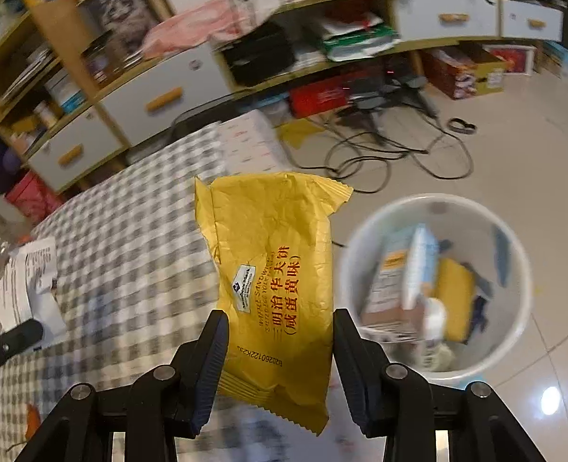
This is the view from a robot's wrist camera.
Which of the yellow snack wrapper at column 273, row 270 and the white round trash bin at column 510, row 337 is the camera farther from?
white round trash bin
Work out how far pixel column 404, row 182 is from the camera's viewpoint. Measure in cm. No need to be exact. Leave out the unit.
68
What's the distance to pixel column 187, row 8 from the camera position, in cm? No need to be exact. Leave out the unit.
75
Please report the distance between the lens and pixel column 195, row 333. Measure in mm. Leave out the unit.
250
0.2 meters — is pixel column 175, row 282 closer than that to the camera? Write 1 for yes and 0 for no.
0
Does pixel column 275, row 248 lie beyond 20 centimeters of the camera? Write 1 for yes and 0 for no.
0
